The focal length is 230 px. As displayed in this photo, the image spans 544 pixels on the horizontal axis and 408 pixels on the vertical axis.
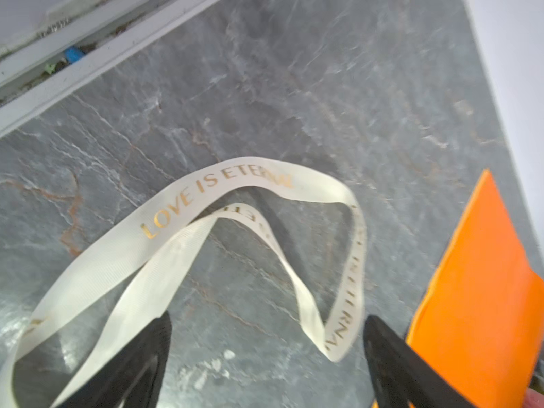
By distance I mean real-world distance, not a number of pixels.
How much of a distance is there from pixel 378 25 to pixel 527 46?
0.216 meters

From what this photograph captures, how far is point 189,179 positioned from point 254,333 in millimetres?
108

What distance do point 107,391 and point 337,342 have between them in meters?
0.175

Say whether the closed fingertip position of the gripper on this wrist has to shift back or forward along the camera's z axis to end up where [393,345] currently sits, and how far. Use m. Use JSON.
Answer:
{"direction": "back", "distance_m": 0.017}

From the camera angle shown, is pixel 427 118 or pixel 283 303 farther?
pixel 427 118

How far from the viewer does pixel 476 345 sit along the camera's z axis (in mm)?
312

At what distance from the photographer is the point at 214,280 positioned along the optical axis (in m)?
0.146

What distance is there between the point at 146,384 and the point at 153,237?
0.220 ft

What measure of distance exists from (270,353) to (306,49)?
21.1cm

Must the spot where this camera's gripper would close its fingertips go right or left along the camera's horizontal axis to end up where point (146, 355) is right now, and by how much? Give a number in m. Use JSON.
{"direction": "left", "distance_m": 0.037}

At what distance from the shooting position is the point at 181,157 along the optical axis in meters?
0.133

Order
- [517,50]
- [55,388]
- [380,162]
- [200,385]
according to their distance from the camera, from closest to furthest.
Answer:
[55,388] → [200,385] → [380,162] → [517,50]

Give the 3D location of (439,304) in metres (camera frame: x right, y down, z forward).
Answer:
(0.186, 0.105, 0.267)

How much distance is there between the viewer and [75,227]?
4.36 inches

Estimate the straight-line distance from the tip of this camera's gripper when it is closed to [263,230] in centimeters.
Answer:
6.9

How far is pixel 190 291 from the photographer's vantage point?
13.9cm

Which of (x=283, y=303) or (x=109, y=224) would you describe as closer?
(x=109, y=224)

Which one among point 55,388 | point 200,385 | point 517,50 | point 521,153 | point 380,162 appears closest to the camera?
point 55,388

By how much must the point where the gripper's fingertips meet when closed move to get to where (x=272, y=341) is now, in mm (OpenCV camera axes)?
(6, 44, 74)

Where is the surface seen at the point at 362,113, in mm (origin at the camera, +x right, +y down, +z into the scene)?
(77, -73, 200)

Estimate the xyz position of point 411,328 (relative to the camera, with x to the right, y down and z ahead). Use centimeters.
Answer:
(14.3, 12.0, 24.6)

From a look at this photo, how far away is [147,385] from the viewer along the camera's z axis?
0.080m

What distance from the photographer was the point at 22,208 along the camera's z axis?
10.1 centimetres

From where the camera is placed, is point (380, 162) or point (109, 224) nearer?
point (109, 224)

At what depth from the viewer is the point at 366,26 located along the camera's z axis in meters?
0.197

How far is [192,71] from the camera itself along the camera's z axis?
13.4 cm

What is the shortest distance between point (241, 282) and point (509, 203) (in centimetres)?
40.4
